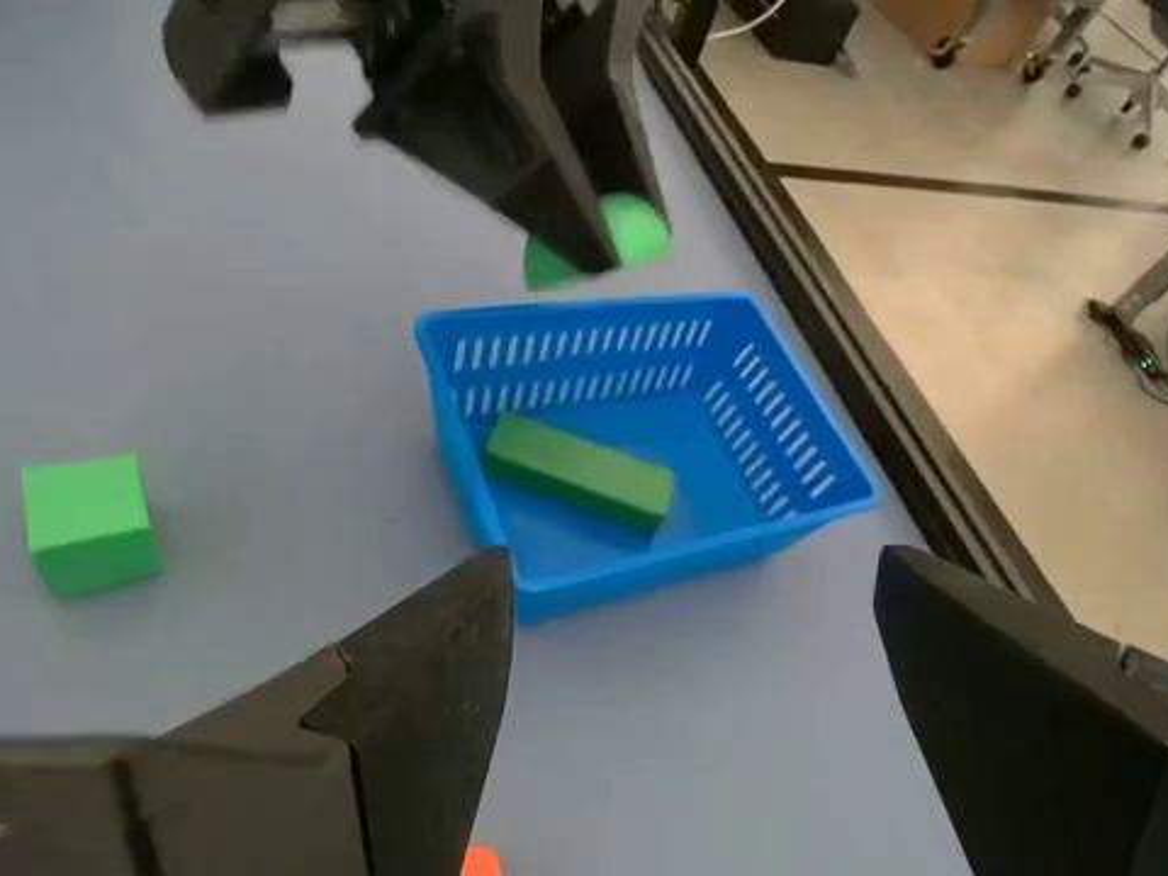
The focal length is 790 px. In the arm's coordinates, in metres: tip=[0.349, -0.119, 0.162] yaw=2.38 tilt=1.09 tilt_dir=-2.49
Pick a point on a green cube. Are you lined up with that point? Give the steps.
Green cube: at (88, 526)
Spot straight below the gripper: (488, 853)
Offset right in the picture ≈ -0.128 m
Offset up in the picture ≈ 0.067 m
Picture right, in the arm's axes = (cos(yaw), sin(yaw)) = (cos(2.38), sin(2.38)) = (-0.724, 0.690)
Picture up, in the arm's axes = (-sin(yaw), cos(yaw)) = (-0.690, -0.724)
Move = offset right × picture right + offset up × picture up = -0.128 × (-0.724, 0.690) + 0.067 × (-0.690, -0.724) = (0.046, -0.137) m
Target = tip + move = (0.349, -0.119) + (0.046, -0.137) = (0.395, -0.256) m
Length of the move = √(0.046² + (-0.137)²) = 0.145 m
Lined up (within 0.02 m)? 0.145 ≥ 0.02, so no
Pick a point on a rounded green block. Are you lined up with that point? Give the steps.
Rounded green block: at (621, 237)
Spot straight below the gripper: (488, 853)
Offset right in the picture ≈ 0.003 m
Offset up in the picture ≈ 0.139 m
Picture right, in the arm's axes = (cos(yaw), sin(yaw)) = (cos(2.38), sin(2.38)) = (-0.724, 0.690)
Picture up, in the arm's axes = (-sin(yaw), cos(yaw)) = (-0.690, -0.724)
Move = offset right × picture right + offset up × picture up = 0.003 × (-0.724, 0.690) + 0.139 × (-0.690, -0.724) = (-0.098, -0.099) m
Target = tip + move = (0.349, -0.119) + (-0.098, -0.099) = (0.251, -0.218) m
Length of the move = √((-0.098)² + (-0.099)²) = 0.139 m
Lined up (within 0.02 m)? 0.139 ≥ 0.02, so no
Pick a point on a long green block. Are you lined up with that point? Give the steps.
Long green block: at (577, 470)
Spot straight below the gripper: (488, 853)
Offset right in the picture ≈ 0.017 m
Offset up in the picture ≈ 0.134 m
Picture right, in the arm's axes = (cos(yaw), sin(yaw)) = (cos(2.38), sin(2.38)) = (-0.724, 0.690)
Picture up, in the arm's axes = (-sin(yaw), cos(yaw)) = (-0.690, -0.724)
Move = offset right × picture right + offset up × picture up = 0.017 × (-0.724, 0.690) + 0.134 × (-0.690, -0.724) = (-0.105, -0.085) m
Target = tip + move = (0.349, -0.119) + (-0.105, -0.085) = (0.244, -0.204) m
Length of the move = √((-0.105)² + (-0.085)²) = 0.135 m
Lined up (within 0.02 m)? 0.135 ≥ 0.02, so no
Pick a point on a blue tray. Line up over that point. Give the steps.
Blue tray: at (653, 463)
Spot straight below the gripper: (488, 853)
Offset right in the picture ≈ 0.053 m
Offset up in the picture ≈ 0.156 m
Picture right, in the arm's axes = (cos(yaw), sin(yaw)) = (cos(2.38), sin(2.38)) = (-0.724, 0.690)
Picture up, in the arm's axes = (-sin(yaw), cos(yaw)) = (-0.690, -0.724)
Move = offset right × picture right + offset up × picture up = 0.053 × (-0.724, 0.690) + 0.156 × (-0.690, -0.724) = (-0.146, -0.076) m
Target = tip + move = (0.349, -0.119) + (-0.146, -0.076) = (0.203, -0.195) m
Length of the move = √((-0.146)² + (-0.076)²) = 0.165 m
Lined up already (within 0.02 m)? 0.165 ≥ 0.02, so no
